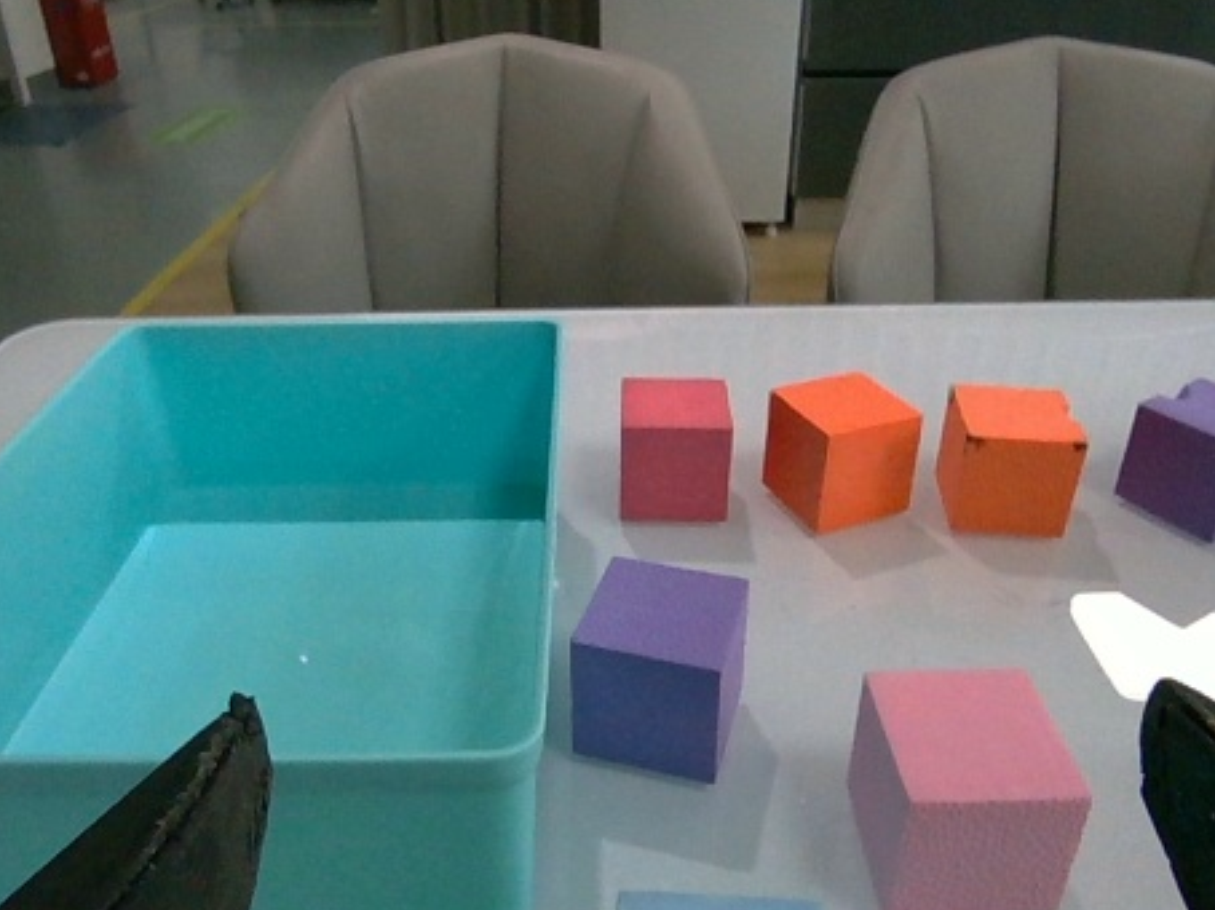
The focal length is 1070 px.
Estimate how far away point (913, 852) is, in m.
0.346
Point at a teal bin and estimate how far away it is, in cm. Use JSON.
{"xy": [295, 517], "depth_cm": 58.8}
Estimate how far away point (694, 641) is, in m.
0.401
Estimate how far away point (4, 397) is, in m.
0.730
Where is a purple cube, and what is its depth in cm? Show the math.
Pixel: (659, 641)
Endpoints: (638, 768), (673, 567)
Size in the image = √((673 − 638)² + (768 − 567)²) = 204 px
Real size ≈ 8.1 cm
Depth = focal length × real size / size in the image = 1070 × 8.1 / 204 = 42.5 cm
